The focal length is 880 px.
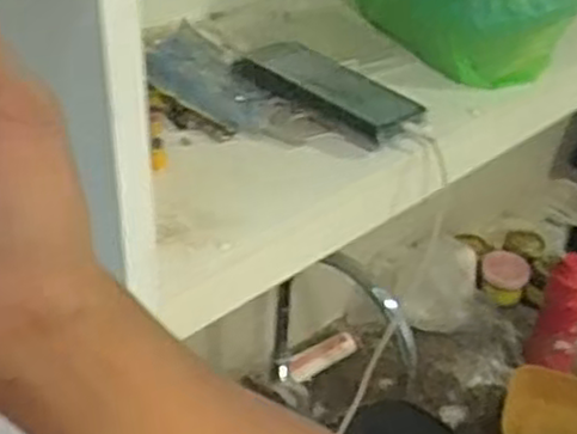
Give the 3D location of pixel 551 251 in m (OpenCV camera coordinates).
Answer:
(0.491, 0.064, 1.661)

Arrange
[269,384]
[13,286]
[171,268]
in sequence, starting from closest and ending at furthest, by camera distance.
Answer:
1. [13,286]
2. [171,268]
3. [269,384]

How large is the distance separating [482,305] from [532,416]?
0.23 metres

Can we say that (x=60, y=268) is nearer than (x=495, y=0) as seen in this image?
Yes

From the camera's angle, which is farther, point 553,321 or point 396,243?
point 396,243

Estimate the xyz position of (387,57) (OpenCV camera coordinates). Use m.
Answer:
(0.096, -0.154, 0.853)

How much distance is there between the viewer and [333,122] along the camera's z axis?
778 millimetres

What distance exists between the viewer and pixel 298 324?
4.846 ft

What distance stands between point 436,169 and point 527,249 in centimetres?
84.7

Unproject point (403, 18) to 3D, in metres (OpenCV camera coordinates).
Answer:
(0.112, -0.194, 0.860)

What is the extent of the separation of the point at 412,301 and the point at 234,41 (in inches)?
28.05

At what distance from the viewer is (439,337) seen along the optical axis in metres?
1.47

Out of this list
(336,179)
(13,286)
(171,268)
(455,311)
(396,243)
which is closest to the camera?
(13,286)

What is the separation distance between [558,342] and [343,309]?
1.173ft

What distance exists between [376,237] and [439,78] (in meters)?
0.76

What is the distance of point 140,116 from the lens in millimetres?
520

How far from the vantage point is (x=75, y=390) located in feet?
0.99

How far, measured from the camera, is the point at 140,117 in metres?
0.52

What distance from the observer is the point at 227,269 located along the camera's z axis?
683 millimetres

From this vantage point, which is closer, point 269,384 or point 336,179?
point 336,179

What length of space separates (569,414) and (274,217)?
0.81 m

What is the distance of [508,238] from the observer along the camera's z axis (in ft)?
5.22

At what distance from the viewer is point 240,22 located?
3.060 feet
